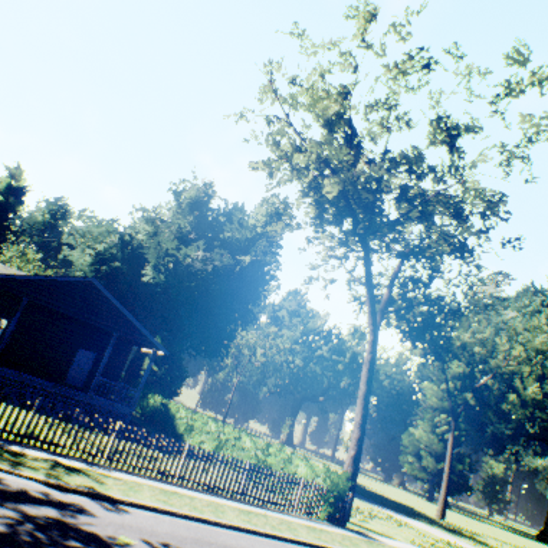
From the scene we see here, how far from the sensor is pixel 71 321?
28515mm

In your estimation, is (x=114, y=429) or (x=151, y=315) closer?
(x=114, y=429)

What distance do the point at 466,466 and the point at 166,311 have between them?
50265 millimetres

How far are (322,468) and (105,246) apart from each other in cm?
3020

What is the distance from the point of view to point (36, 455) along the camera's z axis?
39.4ft

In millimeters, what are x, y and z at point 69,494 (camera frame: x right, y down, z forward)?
(-4491, 4749, 10222)

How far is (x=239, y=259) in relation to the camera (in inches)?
1659

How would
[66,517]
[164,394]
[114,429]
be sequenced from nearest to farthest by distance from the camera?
[66,517] → [114,429] → [164,394]

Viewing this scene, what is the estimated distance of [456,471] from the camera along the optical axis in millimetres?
68384

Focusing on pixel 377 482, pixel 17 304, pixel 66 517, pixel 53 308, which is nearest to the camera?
pixel 66 517

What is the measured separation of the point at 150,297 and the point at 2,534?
1493 inches

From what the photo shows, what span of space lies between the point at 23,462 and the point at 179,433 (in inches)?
788

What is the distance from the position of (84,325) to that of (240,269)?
625 inches

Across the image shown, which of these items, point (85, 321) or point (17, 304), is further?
point (17, 304)

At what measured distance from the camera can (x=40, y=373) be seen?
27.7 m

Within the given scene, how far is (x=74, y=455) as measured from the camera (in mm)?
13675

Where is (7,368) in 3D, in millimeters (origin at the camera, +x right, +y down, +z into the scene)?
(-13100, 4564, 22339)

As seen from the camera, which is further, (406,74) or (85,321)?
(85,321)

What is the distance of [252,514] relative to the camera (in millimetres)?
14585

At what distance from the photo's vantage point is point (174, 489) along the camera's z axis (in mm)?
14018

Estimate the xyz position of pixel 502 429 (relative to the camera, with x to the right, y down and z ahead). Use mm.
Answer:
(32568, 21934, 69761)

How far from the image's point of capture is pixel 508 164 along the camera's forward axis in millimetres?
20266

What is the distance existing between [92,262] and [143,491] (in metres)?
33.3
